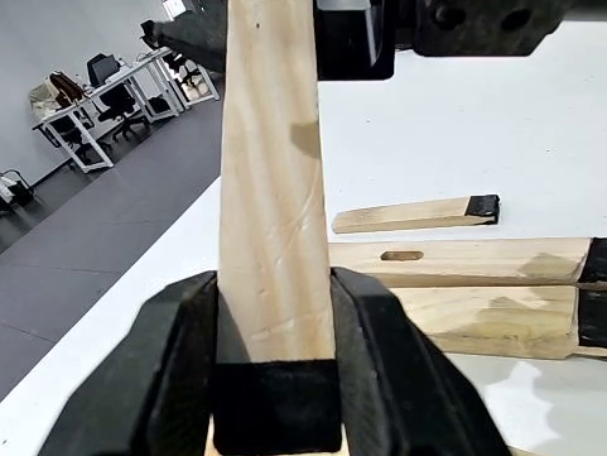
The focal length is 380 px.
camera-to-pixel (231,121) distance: 0.114 m
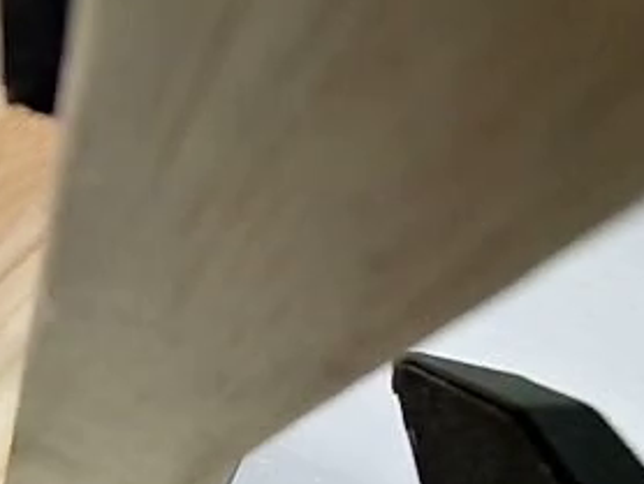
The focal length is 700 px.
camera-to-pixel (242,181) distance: 0.043 m
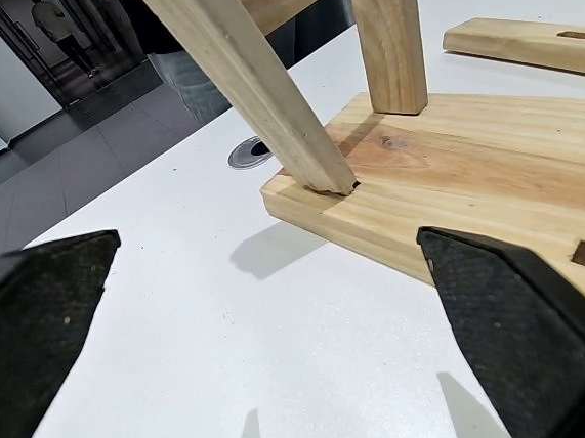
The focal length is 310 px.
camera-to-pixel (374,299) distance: 0.166 m
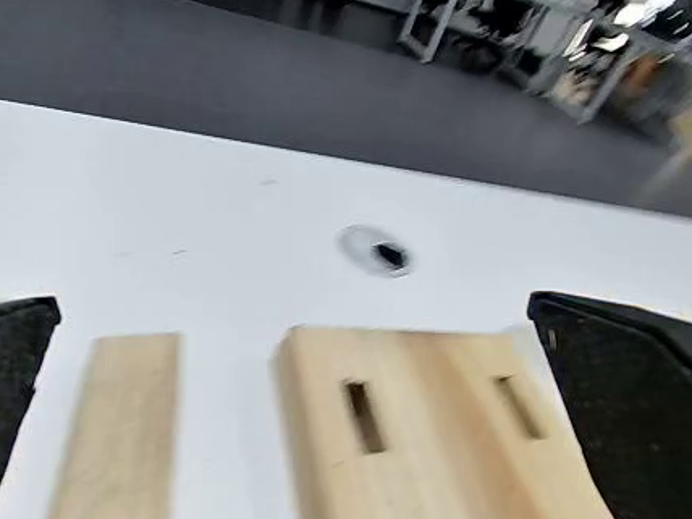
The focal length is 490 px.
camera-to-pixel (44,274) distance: 0.247 m
